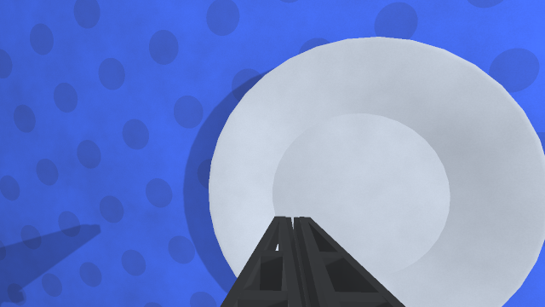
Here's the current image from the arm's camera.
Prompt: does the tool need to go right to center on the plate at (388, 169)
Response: yes

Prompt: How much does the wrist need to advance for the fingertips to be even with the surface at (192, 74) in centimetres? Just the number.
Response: 14.9

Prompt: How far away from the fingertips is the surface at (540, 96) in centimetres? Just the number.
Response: 19.6

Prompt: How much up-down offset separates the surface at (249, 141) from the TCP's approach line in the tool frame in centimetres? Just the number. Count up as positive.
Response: +0.5

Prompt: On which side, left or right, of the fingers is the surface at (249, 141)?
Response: left

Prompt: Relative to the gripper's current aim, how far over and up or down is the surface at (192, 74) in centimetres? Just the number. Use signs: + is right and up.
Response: (-7.2, +5.7)

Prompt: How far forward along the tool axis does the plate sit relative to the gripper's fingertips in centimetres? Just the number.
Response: 10.1

